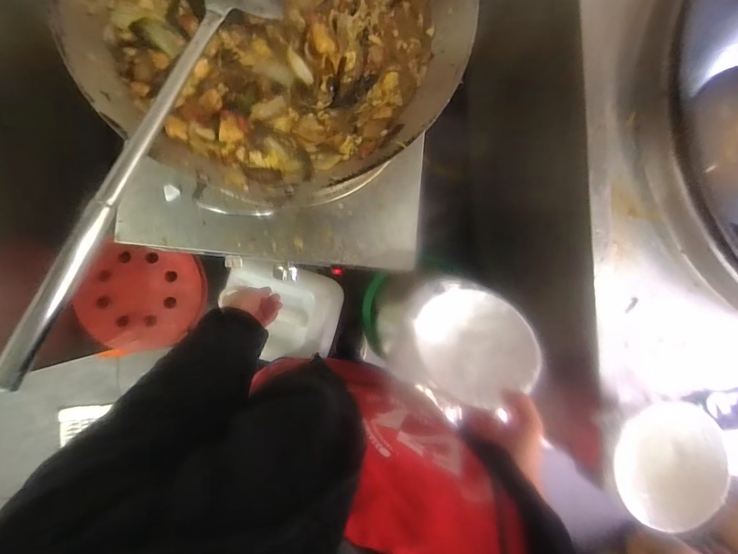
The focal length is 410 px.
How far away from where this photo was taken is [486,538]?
0.267m

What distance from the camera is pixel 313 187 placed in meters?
0.510

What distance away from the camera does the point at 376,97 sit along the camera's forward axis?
54.9 centimetres

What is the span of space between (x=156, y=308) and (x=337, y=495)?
0.976m

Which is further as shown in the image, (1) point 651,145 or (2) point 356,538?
(1) point 651,145

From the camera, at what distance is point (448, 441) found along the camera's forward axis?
0.382 m

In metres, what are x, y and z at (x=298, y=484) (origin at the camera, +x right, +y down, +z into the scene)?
(-0.040, 0.117, 0.233)

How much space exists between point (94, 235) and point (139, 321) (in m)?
0.708

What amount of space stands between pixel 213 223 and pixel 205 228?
0.015m

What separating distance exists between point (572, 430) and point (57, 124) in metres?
1.394

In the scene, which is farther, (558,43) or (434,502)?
(558,43)

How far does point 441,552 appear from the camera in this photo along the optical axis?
25.2cm

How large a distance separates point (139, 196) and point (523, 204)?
73.4 centimetres

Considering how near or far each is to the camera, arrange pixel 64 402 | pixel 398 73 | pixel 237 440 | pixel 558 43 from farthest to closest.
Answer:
pixel 64 402
pixel 558 43
pixel 398 73
pixel 237 440

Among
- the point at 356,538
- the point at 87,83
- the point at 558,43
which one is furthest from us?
the point at 558,43

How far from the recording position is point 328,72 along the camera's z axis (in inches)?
21.03

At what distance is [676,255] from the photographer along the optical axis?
700mm

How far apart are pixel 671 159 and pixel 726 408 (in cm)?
47.2

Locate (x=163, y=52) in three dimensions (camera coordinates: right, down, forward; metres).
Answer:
(-0.259, -0.283, 0.522)

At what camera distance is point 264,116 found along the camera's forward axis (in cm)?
52.5

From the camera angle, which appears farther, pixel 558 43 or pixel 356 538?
pixel 558 43

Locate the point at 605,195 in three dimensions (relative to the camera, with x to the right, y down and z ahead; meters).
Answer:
(0.375, -0.129, 0.654)

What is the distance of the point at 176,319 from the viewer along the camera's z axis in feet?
3.438
